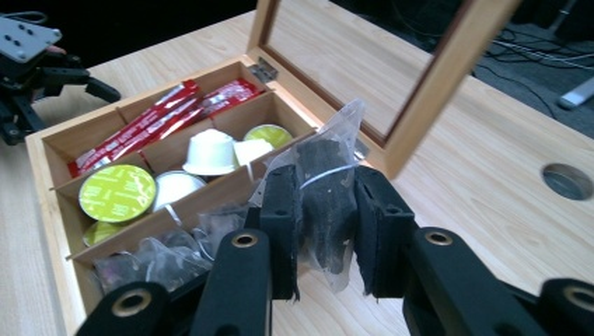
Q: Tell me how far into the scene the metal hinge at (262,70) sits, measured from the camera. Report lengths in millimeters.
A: 329 millimeters
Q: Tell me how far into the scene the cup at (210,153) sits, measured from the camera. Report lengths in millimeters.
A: 263 millimeters
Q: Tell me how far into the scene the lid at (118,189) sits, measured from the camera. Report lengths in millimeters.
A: 240 millimeters
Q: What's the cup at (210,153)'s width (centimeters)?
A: 3.9 centimeters
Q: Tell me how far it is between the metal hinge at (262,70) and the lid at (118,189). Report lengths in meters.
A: 0.184 meters
